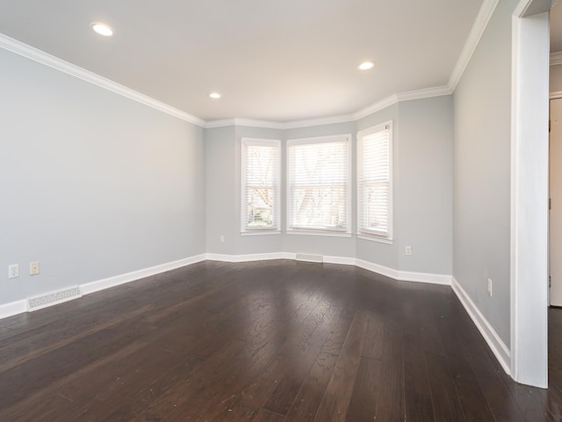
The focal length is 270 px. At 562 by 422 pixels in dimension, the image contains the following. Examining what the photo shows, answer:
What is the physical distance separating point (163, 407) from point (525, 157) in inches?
96.3

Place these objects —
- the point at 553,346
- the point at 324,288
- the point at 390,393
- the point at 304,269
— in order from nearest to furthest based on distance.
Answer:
the point at 390,393, the point at 553,346, the point at 324,288, the point at 304,269

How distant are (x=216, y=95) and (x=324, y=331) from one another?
332 cm

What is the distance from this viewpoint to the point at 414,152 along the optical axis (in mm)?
3831

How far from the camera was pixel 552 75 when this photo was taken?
9.41 ft

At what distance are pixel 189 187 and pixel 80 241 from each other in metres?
1.98

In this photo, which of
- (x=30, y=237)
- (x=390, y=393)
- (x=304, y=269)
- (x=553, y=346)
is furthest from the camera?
(x=304, y=269)

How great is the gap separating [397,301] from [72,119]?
13.6 ft

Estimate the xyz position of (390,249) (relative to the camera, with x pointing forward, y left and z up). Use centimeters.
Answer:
(405, -158, -56)

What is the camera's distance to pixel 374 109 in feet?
14.1

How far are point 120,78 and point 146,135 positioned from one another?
84cm

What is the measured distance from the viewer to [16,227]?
2553mm

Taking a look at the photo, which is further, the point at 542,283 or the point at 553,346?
the point at 553,346

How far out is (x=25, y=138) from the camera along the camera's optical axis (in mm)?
2617

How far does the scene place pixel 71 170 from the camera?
118 inches

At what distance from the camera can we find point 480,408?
1475 millimetres

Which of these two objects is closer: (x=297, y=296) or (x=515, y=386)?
(x=515, y=386)

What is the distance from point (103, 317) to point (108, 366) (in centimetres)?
93

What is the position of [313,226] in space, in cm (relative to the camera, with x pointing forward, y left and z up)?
(510, -59, -29)

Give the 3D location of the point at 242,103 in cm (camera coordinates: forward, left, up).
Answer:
(418, 59, 164)

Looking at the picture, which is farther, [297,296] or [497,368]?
[297,296]

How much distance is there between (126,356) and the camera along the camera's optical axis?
1.92 m

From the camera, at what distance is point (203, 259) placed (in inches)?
200
